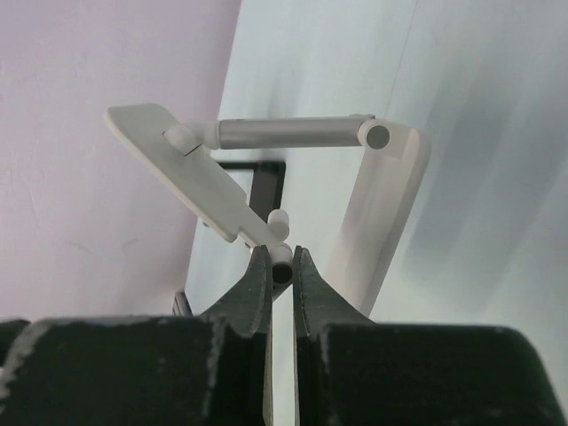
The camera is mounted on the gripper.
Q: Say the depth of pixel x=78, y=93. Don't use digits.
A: five hundred seventy-five millimetres
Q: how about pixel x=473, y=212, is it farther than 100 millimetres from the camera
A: yes
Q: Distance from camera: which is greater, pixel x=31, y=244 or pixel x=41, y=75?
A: pixel x=31, y=244
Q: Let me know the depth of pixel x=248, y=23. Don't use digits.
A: five hundred fifty-three millimetres
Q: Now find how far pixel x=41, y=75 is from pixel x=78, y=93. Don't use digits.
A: fifty-four millimetres
